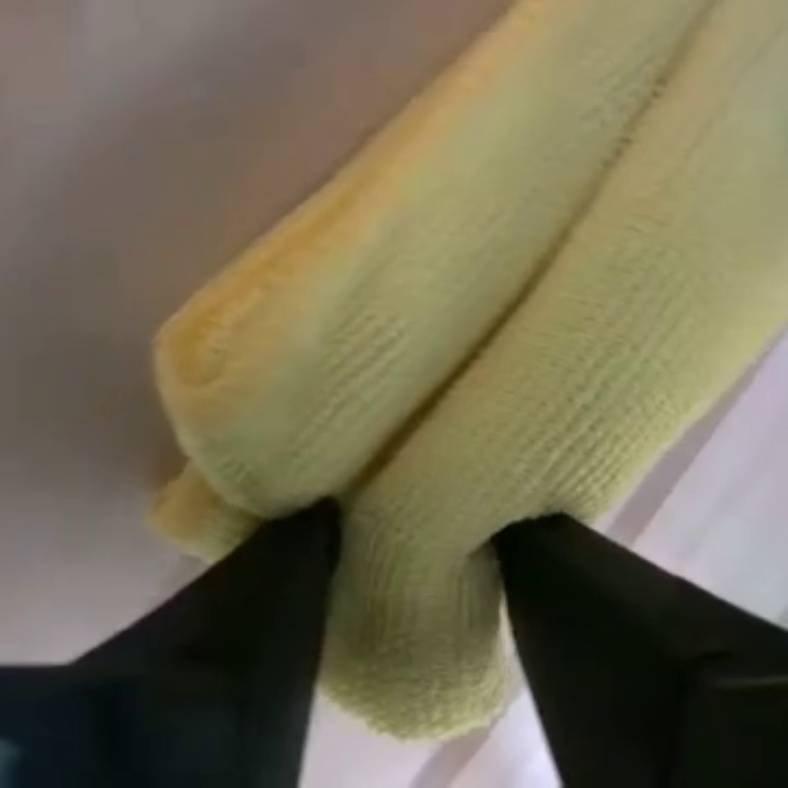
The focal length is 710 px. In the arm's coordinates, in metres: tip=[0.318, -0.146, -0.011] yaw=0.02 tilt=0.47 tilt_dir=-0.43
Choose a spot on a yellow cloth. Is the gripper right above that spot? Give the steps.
Yellow cloth: pixel (452, 353)
Spot straight below the gripper: (404, 524)
Offset right in the image ≈ 0.004 m
Offset up in the image ≈ 0.031 m
Image right, in the arm's axes = (cos(yaw), sin(yaw)) = (cos(0.02), sin(0.02)) = (1.000, 0.020)
Image up, in the arm's axes = (-sin(yaw), cos(yaw)) = (-0.020, 1.000)
Move = offset right * image right + offset up * image up = 0.004 * (1.000, 0.020) + 0.031 * (-0.020, 1.000) = (0.003, 0.031) m
New position = tip + move = (0.318, -0.146) + (0.003, 0.031) = (0.321, -0.115) m
Distance to move = sqrt(0.003^2 + 0.031^2) = 0.031 m
Lined up (within 0.02 m)? 0.031 >= 0.02, so no
